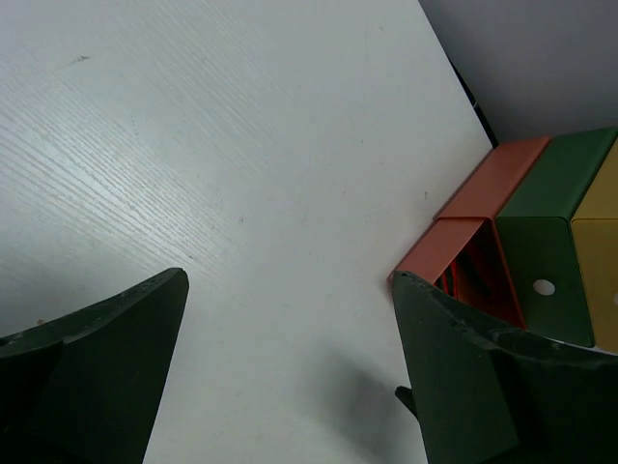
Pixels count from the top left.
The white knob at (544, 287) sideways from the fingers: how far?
Just about 276 millimetres right.
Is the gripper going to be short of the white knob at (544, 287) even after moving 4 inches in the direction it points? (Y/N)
Y
